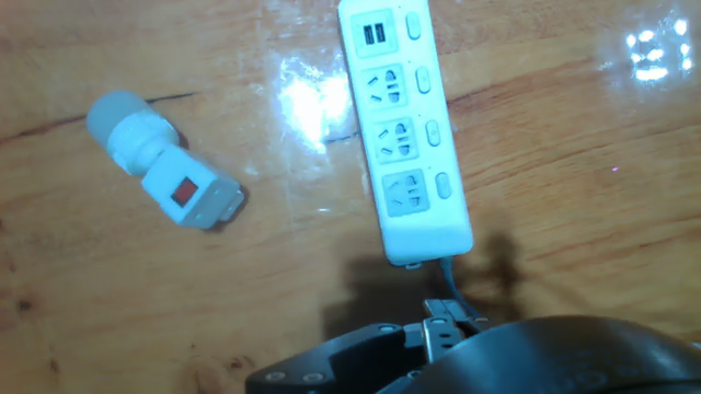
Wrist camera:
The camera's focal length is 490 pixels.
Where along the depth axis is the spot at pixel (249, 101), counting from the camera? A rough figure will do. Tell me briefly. Its depth is about 41 centimeters.
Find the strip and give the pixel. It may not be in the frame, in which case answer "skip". (399, 130)
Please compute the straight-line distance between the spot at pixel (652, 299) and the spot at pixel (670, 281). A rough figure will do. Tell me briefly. Just about 2 centimeters.
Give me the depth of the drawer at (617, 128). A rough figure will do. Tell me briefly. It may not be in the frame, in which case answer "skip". skip
